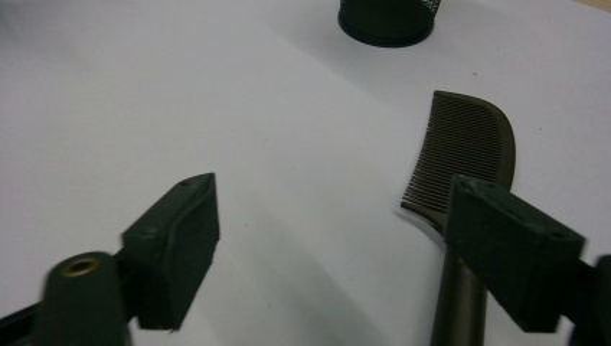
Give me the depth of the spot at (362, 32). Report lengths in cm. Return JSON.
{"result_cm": 25.4}
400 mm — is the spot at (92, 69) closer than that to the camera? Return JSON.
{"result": true}
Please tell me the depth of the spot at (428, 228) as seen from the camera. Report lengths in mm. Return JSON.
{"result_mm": 163}
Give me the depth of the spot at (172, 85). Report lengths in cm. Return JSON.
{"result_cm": 23.0}
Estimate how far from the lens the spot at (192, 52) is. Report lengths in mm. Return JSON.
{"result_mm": 253}
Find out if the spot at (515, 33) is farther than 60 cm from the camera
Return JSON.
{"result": false}
